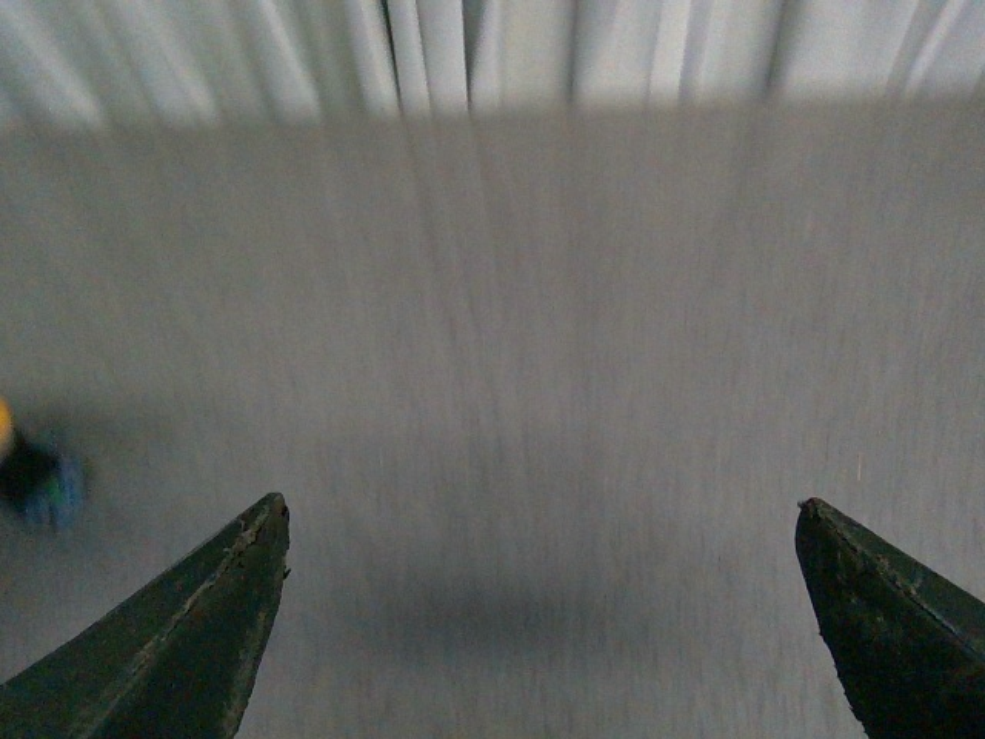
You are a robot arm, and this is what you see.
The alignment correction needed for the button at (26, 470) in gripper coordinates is 0.269 meters left and 0.145 meters down.
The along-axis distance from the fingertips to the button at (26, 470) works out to 0.191 meters.
